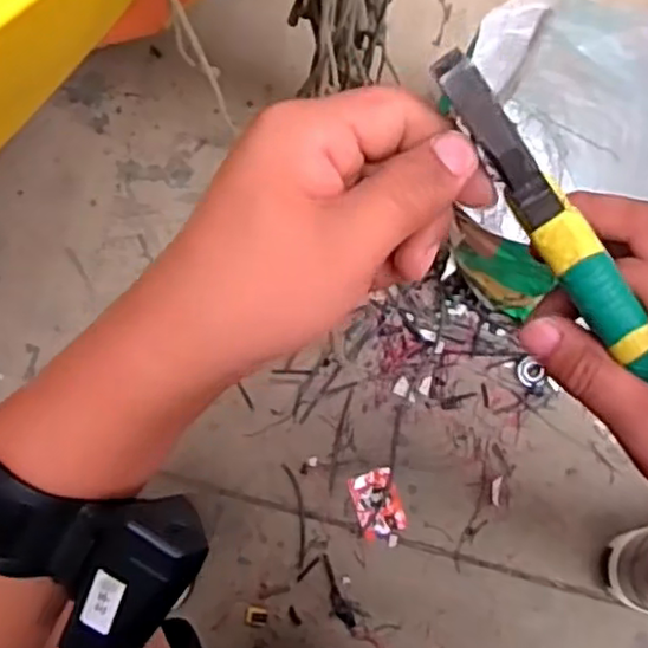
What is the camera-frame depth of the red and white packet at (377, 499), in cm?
87.3
